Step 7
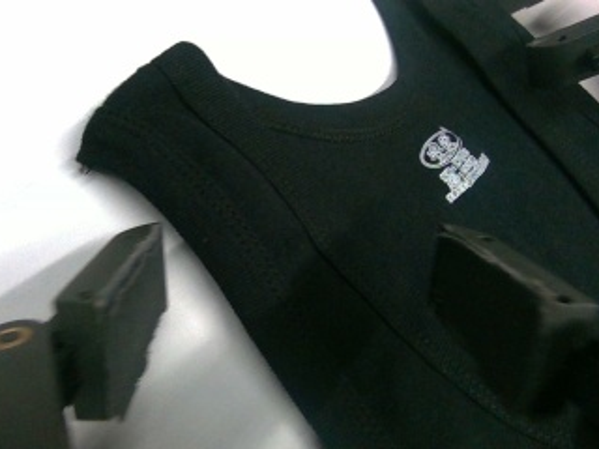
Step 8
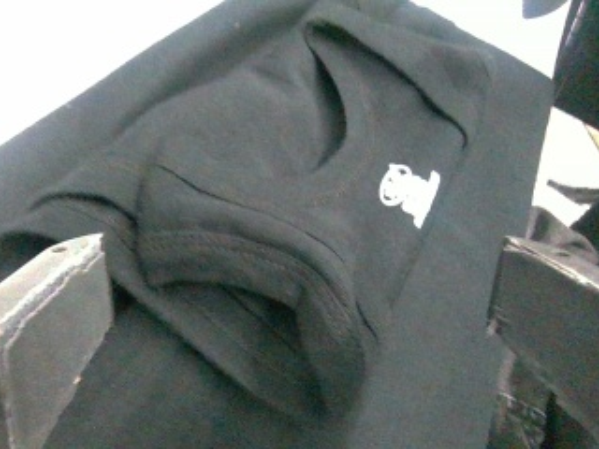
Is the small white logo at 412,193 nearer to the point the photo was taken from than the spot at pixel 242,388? no
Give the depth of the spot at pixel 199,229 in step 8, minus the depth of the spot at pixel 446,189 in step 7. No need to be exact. -3 cm
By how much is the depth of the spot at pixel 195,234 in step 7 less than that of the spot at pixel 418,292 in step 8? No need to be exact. 7 cm
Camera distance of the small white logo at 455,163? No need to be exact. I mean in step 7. roughly 16 cm
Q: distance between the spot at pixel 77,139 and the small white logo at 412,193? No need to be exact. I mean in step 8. roughly 15 cm
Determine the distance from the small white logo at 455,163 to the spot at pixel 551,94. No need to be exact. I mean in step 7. roughly 8 cm
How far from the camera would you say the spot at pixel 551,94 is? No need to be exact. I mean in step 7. roughly 20 cm
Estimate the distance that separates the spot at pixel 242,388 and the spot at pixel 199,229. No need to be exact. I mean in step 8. roughly 6 cm
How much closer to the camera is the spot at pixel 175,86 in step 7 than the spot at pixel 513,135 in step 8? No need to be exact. 13 cm
